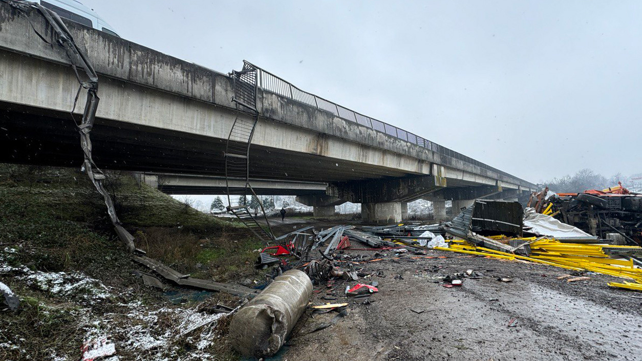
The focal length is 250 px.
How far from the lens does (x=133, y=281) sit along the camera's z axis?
20.1 feet

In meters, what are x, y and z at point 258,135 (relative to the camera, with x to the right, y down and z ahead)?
(-2.63, -1.89, 10.54)

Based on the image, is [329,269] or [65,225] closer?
[329,269]

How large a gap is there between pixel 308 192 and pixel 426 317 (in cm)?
3781

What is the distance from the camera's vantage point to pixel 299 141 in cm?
1210

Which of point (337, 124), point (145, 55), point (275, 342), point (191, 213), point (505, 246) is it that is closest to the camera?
point (275, 342)

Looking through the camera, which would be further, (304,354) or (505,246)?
(505,246)

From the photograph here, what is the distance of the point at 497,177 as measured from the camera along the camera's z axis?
40.8 metres

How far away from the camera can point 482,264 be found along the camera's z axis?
7603 millimetres

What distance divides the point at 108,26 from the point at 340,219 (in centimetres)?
2561

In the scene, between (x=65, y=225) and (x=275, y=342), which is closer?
(x=275, y=342)

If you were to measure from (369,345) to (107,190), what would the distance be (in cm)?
1775

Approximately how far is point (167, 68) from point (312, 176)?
1520 cm

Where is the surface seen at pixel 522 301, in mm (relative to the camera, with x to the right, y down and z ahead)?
(3669, 2200, 4649)

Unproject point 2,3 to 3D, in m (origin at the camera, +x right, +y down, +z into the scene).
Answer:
(-6.83, -3.80, 5.36)

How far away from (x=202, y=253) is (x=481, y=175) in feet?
118

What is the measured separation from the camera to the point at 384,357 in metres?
3.14

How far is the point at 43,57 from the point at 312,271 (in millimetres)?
8207

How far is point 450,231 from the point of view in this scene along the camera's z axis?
480 inches

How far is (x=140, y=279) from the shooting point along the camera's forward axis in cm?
632

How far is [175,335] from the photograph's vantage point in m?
4.00

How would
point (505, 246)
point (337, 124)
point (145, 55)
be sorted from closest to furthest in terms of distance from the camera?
point (145, 55), point (505, 246), point (337, 124)

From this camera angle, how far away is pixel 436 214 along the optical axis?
124 ft
